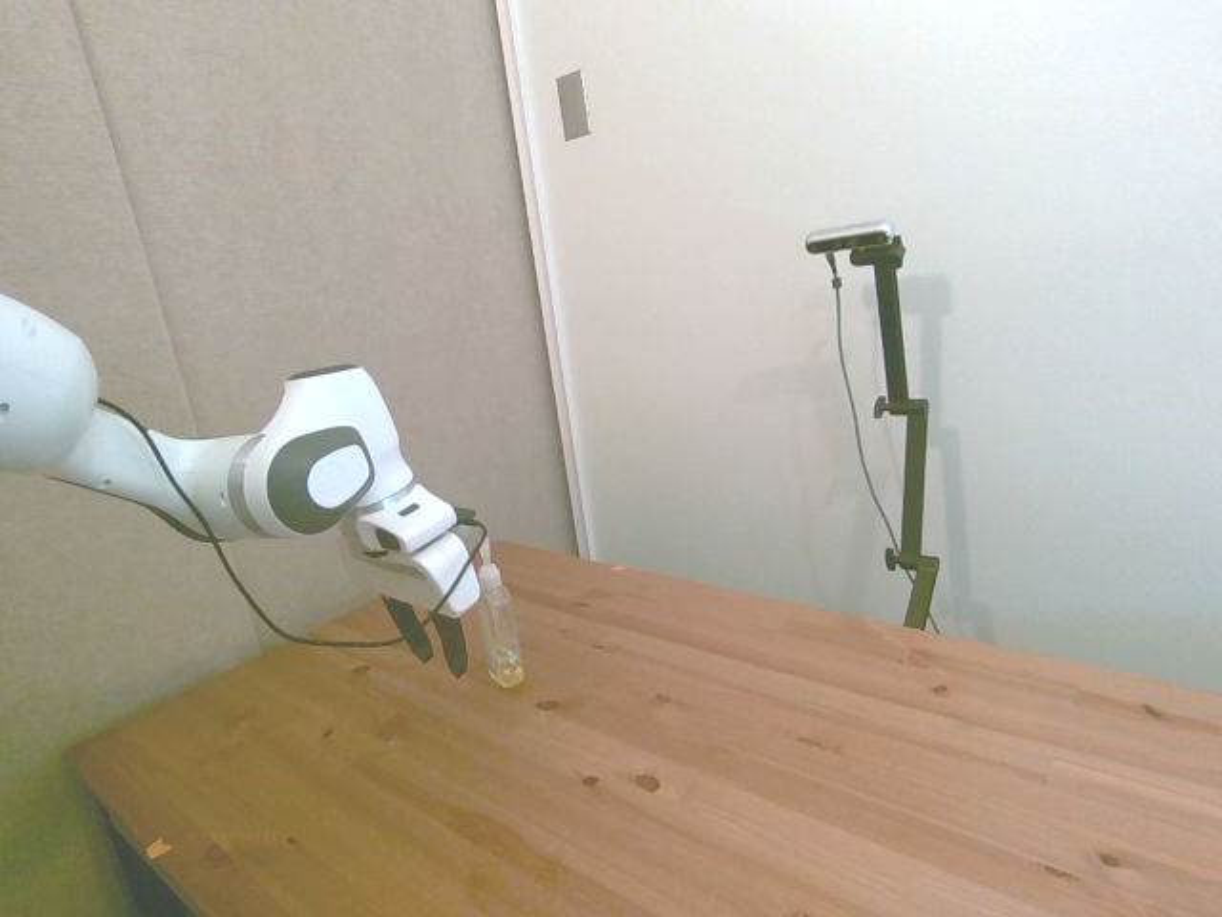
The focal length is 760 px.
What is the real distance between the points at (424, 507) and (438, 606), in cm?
9.8
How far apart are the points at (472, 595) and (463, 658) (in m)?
0.105
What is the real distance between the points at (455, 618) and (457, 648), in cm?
3.6
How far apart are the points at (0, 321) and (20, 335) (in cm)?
1.1
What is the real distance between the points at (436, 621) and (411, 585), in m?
0.048
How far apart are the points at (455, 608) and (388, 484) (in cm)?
13.5
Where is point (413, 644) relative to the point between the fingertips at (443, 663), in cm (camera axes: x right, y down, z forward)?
-3.6, -1.9, 0.9
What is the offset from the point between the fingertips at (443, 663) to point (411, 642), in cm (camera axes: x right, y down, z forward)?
-3.8, -2.2, 0.7
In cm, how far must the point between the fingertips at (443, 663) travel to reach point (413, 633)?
4.8
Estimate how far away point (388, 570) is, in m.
0.779
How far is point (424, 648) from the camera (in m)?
0.858
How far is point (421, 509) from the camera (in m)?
0.731
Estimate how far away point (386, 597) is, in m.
0.829
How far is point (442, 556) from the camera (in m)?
0.716
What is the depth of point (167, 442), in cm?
65.5
